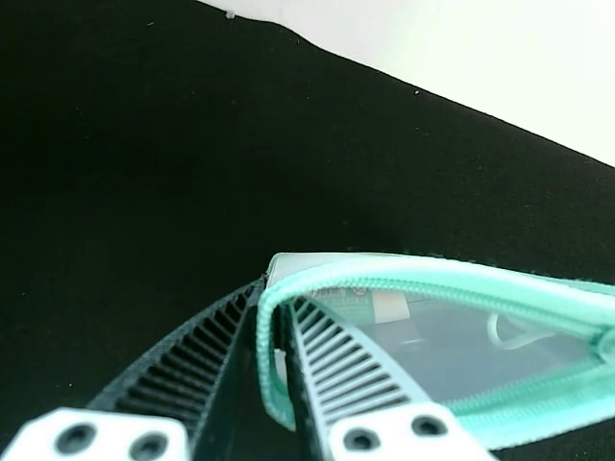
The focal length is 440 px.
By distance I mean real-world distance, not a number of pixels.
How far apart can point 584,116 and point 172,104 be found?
30.6 centimetres

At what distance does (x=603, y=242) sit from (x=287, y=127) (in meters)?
0.248

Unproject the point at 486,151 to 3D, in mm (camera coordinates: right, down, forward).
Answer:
(139, -54, 322)

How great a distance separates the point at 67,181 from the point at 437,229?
0.800 ft

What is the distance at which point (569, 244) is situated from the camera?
0.320m

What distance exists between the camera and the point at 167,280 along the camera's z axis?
0.268 meters

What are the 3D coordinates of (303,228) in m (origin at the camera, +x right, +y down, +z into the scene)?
(0.004, 0.002, 0.291)

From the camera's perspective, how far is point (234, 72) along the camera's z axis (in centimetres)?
30.4

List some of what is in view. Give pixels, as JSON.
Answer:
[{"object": "pouch", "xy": [452, 336]}]

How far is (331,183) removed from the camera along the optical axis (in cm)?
30.2

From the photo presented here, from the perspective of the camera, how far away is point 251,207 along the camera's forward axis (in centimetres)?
28.9

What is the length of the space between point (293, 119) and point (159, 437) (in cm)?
25.9

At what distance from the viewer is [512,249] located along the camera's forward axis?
0.311 meters

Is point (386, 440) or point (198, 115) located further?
point (198, 115)

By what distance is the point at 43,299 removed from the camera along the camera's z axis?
0.253 meters

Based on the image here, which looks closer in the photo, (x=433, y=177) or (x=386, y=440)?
(x=386, y=440)

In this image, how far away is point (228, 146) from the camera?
11.60 inches

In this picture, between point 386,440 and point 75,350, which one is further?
point 75,350
